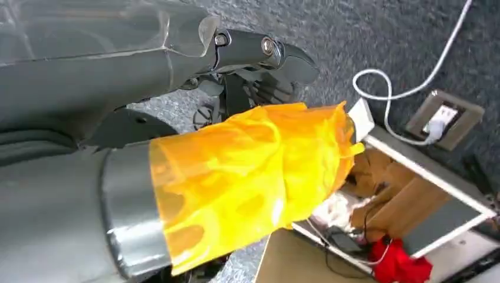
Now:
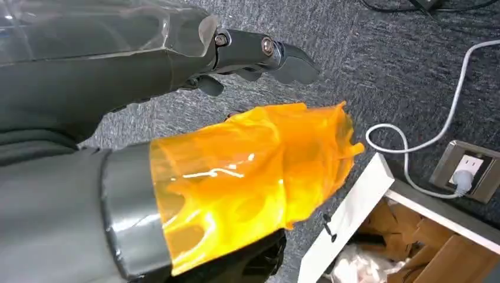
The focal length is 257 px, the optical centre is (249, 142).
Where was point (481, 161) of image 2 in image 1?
[455, 111]
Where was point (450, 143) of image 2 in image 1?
[431, 93]
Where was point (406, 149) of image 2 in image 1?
[390, 96]
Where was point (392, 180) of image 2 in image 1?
[372, 125]
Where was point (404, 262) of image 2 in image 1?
[369, 199]
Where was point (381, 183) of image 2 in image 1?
[361, 128]
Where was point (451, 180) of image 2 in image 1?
[425, 128]
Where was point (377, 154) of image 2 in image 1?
[361, 99]
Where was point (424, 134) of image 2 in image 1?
[409, 82]
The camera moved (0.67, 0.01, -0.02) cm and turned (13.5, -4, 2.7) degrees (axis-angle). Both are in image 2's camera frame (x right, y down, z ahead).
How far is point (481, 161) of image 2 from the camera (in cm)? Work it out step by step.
Match in image 1: (455, 111)
Lens distortion: small
Without the rotation = (455, 111) rotated by (-13.5, 4, -2.7) degrees = (485, 161)
Parallax in x = 485 − 481 = 4 px, too small to triangulate
Estimated depth ≈ 47.1 cm
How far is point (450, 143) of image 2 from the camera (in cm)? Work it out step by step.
Match in image 1: (431, 93)
Lens distortion: small
Without the rotation = (431, 93) rotated by (-13.5, 4, -2.7) degrees = (454, 144)
Parallax in x = 454 − 450 = 4 px, too small to triangulate
Estimated depth ≈ 48.2 cm
